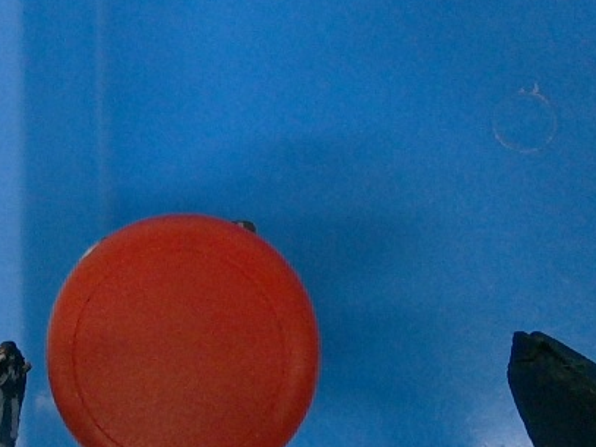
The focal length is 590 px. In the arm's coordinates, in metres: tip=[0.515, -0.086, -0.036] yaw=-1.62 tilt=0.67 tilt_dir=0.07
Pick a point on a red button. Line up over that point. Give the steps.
Red button: at (183, 352)
Where the gripper would land: (270, 357)
Gap right in the picture ≈ -0.011 m
Gap up in the picture ≈ 0.002 m
Picture right, in the arm's axes = (cos(yaw), sin(yaw)) = (cos(-1.62), sin(-1.62)) = (-0.049, -0.999)
Picture up, in the arm's axes = (-sin(yaw), cos(yaw)) = (0.999, -0.049)
Move = gap right * picture right + gap up * picture up = -0.011 * (-0.049, -0.999) + 0.002 * (0.999, -0.049) = (0.003, 0.011) m
New position = tip + move = (0.515, -0.086) + (0.003, 0.011) = (0.518, -0.075) m
Length of the move = sqrt(0.003^2 + 0.011^2) = 0.011 m
Lined up to begin with (within 0.02 m)? 0.011 < 0.02, so yes
